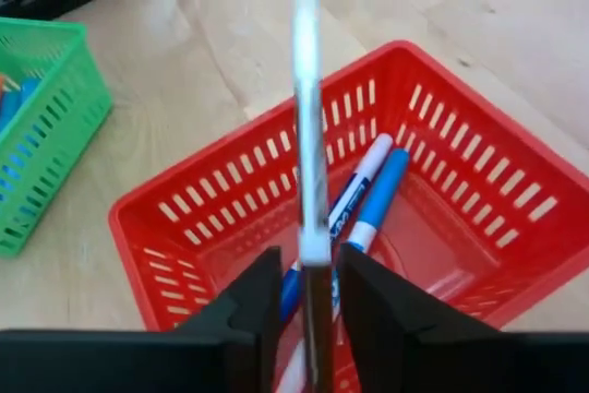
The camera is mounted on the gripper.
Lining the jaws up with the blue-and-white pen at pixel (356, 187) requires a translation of 2.9 centimeters to the right and 0.1 centimeters up.
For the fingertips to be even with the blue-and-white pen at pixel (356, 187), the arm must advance 6.4 centimeters.
